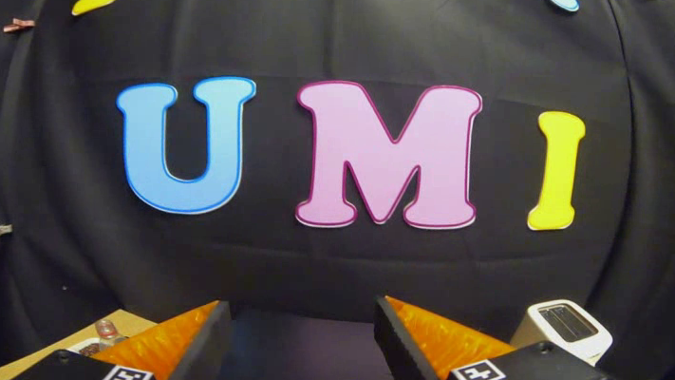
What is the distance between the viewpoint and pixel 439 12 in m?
0.52

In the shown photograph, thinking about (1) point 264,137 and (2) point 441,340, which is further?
(1) point 264,137

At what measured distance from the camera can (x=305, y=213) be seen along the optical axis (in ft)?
1.85

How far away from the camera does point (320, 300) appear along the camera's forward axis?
59.5 centimetres

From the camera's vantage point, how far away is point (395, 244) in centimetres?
57.1

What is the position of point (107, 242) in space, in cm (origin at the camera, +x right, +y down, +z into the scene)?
(-56.0, 16.7, 59.0)

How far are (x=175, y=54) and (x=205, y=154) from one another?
0.26 meters

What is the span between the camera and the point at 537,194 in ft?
1.83

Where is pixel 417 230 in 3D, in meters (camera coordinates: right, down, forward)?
(0.153, 0.090, 0.568)

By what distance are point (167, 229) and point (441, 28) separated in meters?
0.76

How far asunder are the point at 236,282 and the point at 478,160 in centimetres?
56.3

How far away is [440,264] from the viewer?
57.3 centimetres

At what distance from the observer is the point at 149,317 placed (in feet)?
2.08

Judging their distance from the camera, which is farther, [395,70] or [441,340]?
[395,70]

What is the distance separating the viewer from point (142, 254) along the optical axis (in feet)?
1.94

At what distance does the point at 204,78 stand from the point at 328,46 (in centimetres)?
25.9
